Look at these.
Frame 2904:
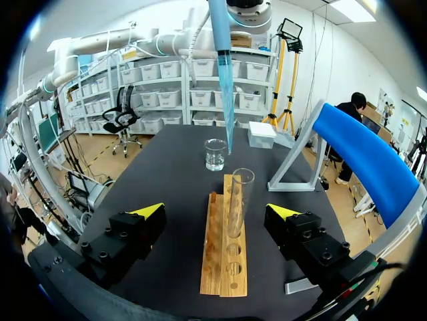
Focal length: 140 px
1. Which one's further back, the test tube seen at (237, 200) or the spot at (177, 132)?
the spot at (177, 132)
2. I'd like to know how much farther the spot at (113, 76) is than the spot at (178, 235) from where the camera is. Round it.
around 56 inches
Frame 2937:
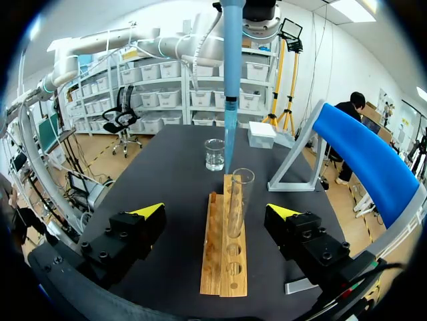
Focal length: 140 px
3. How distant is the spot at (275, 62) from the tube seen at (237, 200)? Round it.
around 80 inches
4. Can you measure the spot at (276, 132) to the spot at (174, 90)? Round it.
around 65 inches
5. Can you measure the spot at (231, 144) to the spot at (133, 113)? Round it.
around 79 inches
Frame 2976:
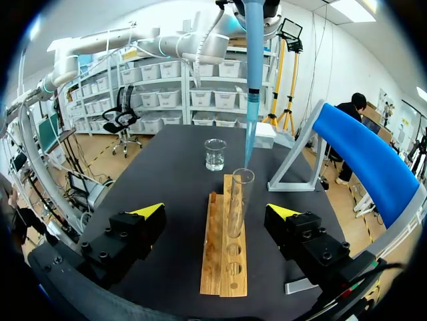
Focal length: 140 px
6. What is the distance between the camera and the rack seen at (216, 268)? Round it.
around 8 inches
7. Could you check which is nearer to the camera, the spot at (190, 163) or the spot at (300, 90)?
the spot at (190, 163)
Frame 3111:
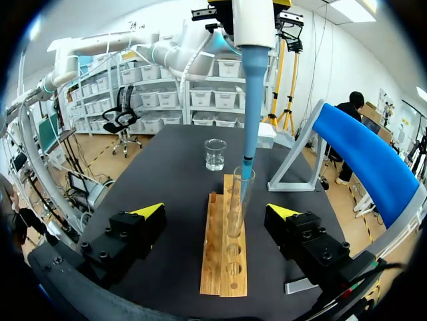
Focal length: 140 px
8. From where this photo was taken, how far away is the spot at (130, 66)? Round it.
around 74 inches
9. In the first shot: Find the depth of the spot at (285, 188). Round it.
around 14 inches
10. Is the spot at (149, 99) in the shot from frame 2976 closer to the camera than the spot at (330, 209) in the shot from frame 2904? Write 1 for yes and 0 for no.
0
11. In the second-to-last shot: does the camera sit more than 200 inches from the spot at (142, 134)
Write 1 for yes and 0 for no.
0
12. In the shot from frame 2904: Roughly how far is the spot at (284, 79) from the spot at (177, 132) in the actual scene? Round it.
around 80 inches
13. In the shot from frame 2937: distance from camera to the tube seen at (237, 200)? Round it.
around 5 inches
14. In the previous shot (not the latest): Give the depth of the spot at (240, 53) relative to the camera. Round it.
around 66 inches
